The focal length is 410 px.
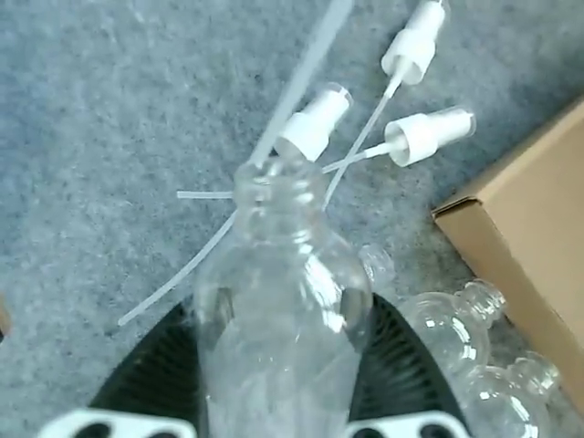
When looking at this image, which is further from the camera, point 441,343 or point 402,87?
point 402,87

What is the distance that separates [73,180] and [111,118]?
34 millimetres

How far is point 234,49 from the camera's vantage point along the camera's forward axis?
211mm

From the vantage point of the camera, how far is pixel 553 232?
0.708ft

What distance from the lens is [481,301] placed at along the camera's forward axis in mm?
182

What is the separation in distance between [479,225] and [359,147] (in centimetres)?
6.9

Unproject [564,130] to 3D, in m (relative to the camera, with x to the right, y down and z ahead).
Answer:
(0.116, -0.039, 0.182)

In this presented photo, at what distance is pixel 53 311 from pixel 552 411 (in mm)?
238

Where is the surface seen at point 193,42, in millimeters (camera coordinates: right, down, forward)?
(-55, -89, 209)

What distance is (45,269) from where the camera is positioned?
0.182 metres

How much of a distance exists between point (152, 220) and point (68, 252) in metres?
0.038

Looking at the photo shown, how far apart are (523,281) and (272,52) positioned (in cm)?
16.3

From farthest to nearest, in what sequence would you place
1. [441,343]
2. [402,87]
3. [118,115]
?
[402,87] > [118,115] > [441,343]

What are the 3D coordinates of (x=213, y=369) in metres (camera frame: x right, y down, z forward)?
(-0.023, 0.038, 0.105)

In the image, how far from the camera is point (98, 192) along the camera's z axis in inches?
7.50

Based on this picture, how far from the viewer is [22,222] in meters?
0.184

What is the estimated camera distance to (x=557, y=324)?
6.93 inches

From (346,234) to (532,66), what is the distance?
0.146 meters

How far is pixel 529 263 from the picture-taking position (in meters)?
0.175

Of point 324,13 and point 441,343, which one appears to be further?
point 324,13

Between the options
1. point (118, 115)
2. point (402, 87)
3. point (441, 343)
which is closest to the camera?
point (441, 343)

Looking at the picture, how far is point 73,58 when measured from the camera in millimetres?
199
